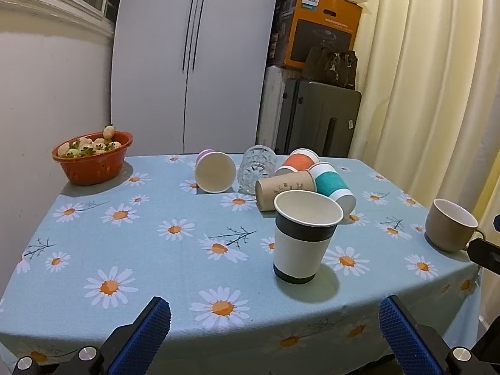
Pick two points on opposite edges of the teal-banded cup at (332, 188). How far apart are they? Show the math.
Real size ≈ 10.8 cm
Endpoints: (313, 164), (350, 212)
Apparent size = √((350 − 313)² + (212 − 164)²) = 61 px
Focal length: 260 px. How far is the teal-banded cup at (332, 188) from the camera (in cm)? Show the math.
Depth = focal length × real size ÷ apparent size = 260 × 10.8 ÷ 61 = 46.0 cm
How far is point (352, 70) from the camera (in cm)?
125.3
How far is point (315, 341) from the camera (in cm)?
30.3
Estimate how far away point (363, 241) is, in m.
0.400
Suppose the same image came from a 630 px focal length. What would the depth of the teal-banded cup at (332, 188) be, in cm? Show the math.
Depth = focal length × real size ÷ apparent size = 630 × 10.8 ÷ 61 = 111.5 cm
